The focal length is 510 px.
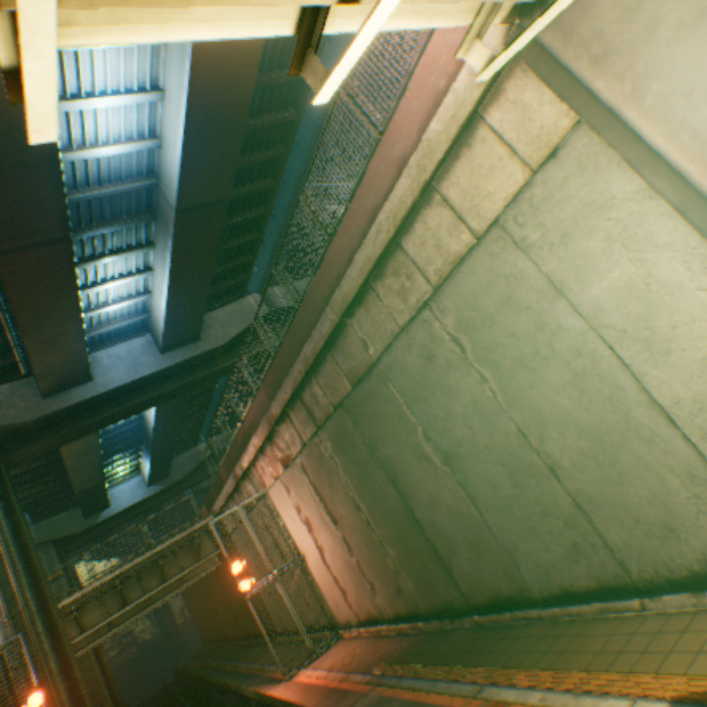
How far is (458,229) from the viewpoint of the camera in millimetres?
6938

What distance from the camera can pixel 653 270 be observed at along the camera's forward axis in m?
5.30

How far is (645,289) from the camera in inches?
214

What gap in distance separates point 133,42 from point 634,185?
4686 mm

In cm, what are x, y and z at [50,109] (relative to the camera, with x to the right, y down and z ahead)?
(-149, -120, 232)

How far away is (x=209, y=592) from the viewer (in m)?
35.4

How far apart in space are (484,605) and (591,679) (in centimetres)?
385

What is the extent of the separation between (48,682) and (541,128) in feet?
75.6

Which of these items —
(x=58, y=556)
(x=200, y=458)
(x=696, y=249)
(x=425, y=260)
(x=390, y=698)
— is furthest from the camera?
(x=200, y=458)

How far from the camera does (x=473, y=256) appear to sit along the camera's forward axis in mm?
6993

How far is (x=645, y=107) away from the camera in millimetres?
4021

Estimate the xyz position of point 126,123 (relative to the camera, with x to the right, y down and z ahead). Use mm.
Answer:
(-6828, -6939, 14411)

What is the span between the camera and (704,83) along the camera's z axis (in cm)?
367

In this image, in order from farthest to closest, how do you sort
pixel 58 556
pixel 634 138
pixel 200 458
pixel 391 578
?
pixel 200 458 > pixel 58 556 > pixel 391 578 > pixel 634 138

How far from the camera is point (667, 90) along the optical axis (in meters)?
3.85

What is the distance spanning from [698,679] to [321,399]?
26.6ft

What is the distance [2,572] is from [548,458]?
21.4 metres

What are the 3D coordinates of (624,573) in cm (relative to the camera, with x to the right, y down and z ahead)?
(351, 281, 717)

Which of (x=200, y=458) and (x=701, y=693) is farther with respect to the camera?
(x=200, y=458)

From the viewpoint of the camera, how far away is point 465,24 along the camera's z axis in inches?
166

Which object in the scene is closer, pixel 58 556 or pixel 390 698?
pixel 390 698

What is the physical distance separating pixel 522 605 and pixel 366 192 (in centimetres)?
736

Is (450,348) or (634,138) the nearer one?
(634,138)
